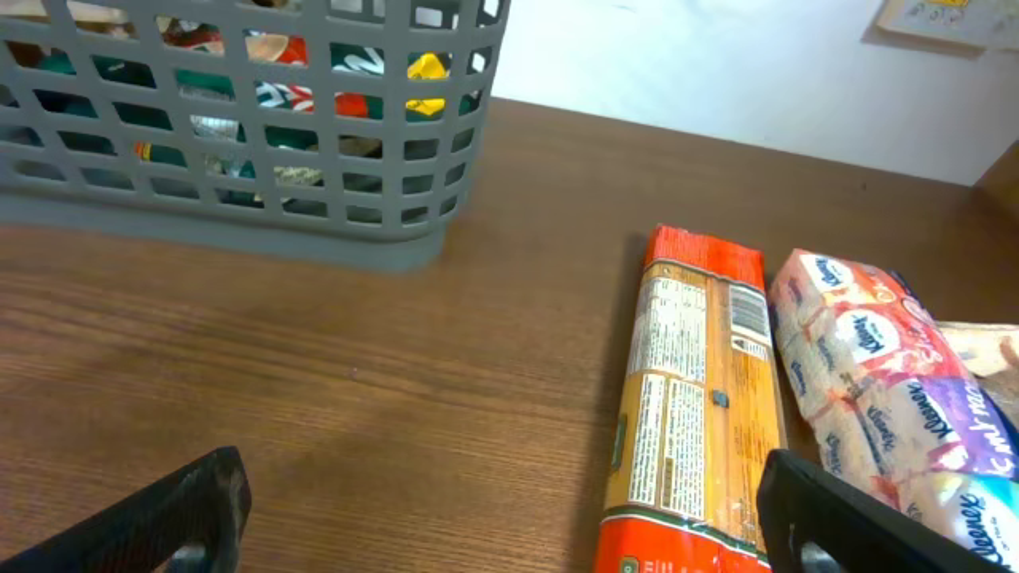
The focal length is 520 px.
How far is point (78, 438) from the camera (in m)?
0.23
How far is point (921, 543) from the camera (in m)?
0.06
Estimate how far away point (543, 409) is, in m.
0.28
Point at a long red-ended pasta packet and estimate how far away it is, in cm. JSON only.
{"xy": [698, 435], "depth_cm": 24.8}
